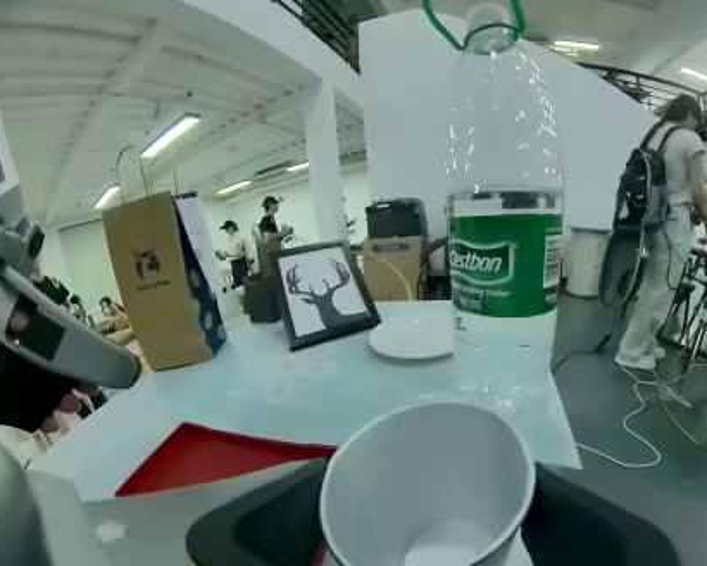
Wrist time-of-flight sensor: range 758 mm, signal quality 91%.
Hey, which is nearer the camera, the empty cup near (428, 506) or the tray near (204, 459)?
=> The empty cup.
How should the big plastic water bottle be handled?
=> Hold it gently but securely so the thin plastic doesn't buckle and the bottle doesn't tip over.
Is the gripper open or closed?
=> Open, with a cup between the jaws
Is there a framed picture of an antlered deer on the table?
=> Yes, a framed picture of a deer with antlers is standing on the table.
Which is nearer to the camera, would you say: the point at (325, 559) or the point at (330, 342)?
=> The point at (325, 559).
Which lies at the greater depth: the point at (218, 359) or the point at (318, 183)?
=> The point at (318, 183).
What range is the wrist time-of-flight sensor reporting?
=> The wrist time-of-flight sensor is reporting a range of 758 mm.
